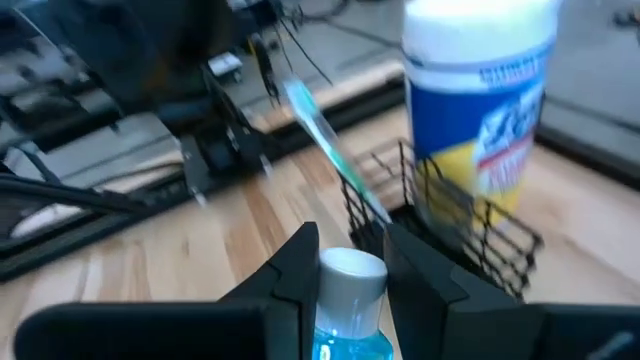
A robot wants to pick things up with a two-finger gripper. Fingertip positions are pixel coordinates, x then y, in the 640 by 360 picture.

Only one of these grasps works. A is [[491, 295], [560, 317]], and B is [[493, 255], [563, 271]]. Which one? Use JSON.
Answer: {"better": "B", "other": "misses"}

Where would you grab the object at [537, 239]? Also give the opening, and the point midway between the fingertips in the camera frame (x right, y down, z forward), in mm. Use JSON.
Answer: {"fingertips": [[502, 254], [553, 267]], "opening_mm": 31, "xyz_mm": [148, 57, 229]}

